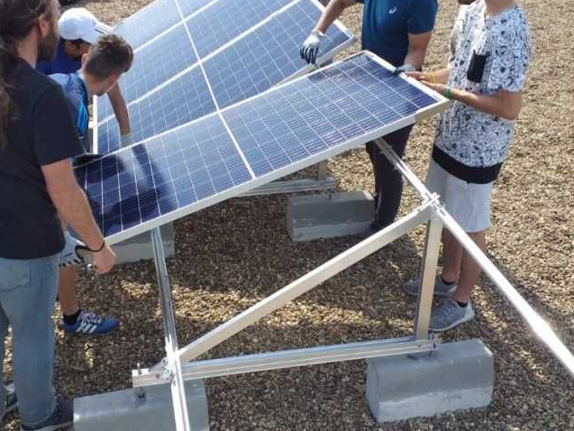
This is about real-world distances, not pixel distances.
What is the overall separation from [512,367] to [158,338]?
221 centimetres

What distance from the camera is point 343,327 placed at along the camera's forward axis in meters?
4.69

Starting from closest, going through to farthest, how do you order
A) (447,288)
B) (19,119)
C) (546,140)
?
(19,119) < (447,288) < (546,140)

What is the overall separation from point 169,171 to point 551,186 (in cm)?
390

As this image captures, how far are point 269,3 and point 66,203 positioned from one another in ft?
11.6

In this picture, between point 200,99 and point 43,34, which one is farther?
point 200,99

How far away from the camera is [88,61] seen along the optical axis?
4.04m

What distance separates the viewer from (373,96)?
4.01 meters

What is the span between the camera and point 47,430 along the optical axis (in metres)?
3.80

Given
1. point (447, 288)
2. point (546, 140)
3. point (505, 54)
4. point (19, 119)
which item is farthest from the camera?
point (546, 140)

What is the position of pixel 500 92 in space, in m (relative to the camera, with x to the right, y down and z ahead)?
(1.11, -0.64, 3.74)

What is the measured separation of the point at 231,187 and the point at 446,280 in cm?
201

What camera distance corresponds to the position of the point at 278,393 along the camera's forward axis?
4.17 m

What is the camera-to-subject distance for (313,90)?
174 inches

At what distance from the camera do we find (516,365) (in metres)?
4.40

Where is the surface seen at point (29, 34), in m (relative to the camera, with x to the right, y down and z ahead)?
(-1.06, -0.75, 2.88)

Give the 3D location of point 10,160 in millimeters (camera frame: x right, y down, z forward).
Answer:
(-1167, -230, 2951)

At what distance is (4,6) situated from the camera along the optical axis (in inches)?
111

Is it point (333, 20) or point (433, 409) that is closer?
point (433, 409)

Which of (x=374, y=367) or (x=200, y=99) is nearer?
(x=374, y=367)

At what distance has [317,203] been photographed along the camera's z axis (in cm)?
559

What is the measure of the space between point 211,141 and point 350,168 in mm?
2787

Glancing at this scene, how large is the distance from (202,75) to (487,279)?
102 inches
